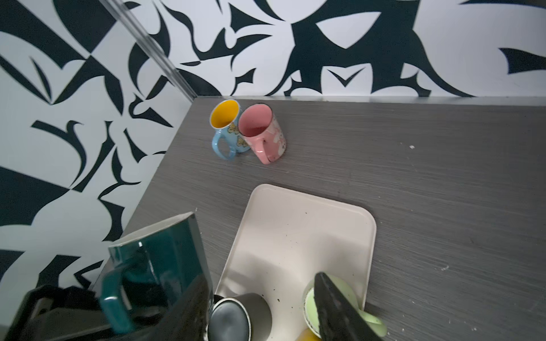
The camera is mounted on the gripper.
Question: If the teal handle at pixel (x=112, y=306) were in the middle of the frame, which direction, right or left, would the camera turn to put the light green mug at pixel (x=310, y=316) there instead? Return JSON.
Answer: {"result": "right"}

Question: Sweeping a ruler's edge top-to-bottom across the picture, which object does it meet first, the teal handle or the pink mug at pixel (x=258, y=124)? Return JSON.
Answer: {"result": "the pink mug"}

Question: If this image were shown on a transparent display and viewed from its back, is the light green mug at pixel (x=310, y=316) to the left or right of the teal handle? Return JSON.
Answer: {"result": "left"}

